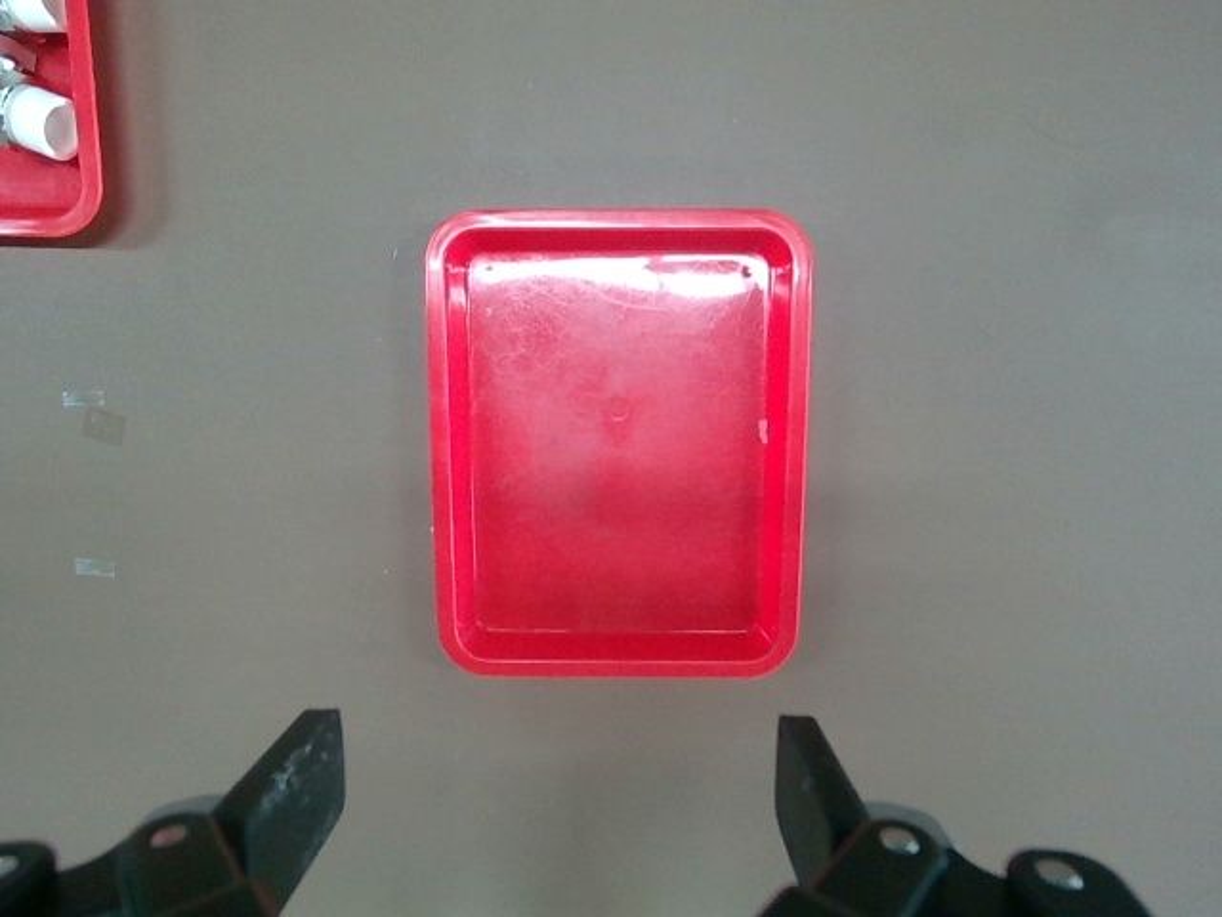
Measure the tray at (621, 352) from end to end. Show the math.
True size ≈ 33.0 cm
Endpoints: (619, 213), (619, 675)
Apparent size = 675 - 213 = 462 px
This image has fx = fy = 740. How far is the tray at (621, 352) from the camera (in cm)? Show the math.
Depth = focal length * true size / apparent size = 740 * 33.0 / 462 = 52.9 cm
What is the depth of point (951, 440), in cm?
54.7
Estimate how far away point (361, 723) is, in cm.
58.8
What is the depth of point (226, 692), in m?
0.586
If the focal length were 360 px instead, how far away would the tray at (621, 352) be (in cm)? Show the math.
Depth = focal length * true size / apparent size = 360 * 33.0 / 462 = 25.7 cm
